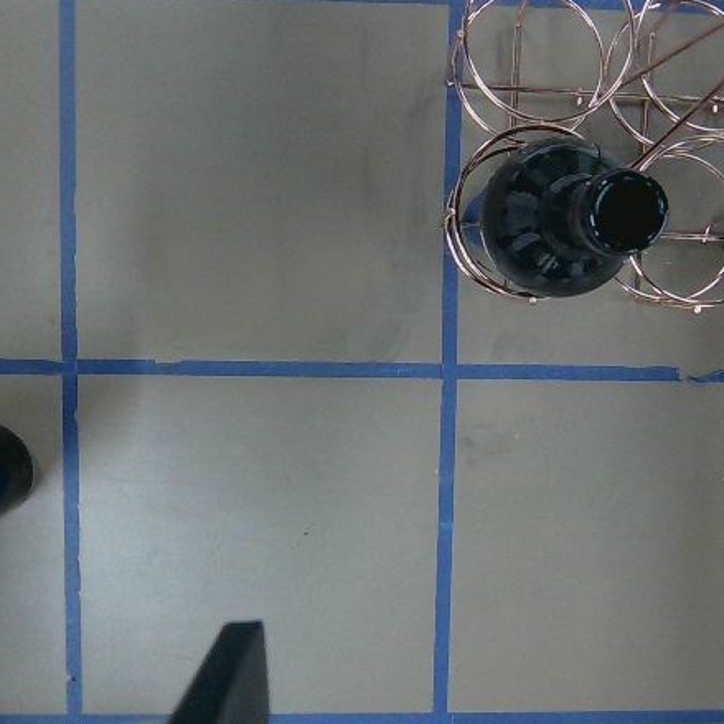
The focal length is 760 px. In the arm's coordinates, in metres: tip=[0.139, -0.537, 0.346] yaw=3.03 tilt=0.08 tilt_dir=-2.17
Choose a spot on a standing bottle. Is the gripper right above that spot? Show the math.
Standing bottle: at (546, 228)
Going straight down, the gripper lands at: (438, 428)
Error right in the picture ≈ 0.037 m
Error up in the picture ≈ 0.104 m
Picture right, in the arm's axes = (cos(yaw), sin(yaw)) = (cos(3.03), sin(3.03)) = (-0.994, 0.111)
Picture up, in the arm's axes = (-sin(yaw), cos(yaw)) = (-0.111, -0.994)
Move = error right × picture right + error up × picture up = 0.037 × (-0.994, 0.111) + 0.104 × (-0.111, -0.994) = (-0.048, -0.099) m
Goal = tip + move = (0.139, -0.537) + (-0.048, -0.099) = (0.091, -0.636) m
Distance to move = √((-0.048)² + (-0.099)²) = 0.110 m
Lined up (within 0.02 m)? 0.110 ≥ 0.02, so no
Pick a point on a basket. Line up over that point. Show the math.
Basket: at (681, 56)
Going straight down, the gripper lands at: (438, 428)
Error right in the picture ≈ 0.160 m
Error up in the picture ≈ 0.240 m
Picture right, in the arm's axes = (cos(yaw), sin(yaw)) = (cos(3.03), sin(3.03)) = (-0.994, 0.111)
Picture up, in the arm's axes = (-sin(yaw), cos(yaw)) = (-0.111, -0.994)
Move = error right × picture right + error up × picture up = 0.160 × (-0.994, 0.111) + 0.240 × (-0.111, -0.994) = (-0.186, -0.221) m
Goal = tip + move = (0.139, -0.537) + (-0.186, -0.221) = (-0.047, -0.758) m
Distance to move = √((-0.186)² + (-0.221)²) = 0.289 m
Lined up already (within 0.02 m)? 0.289 ≥ 0.02, so no
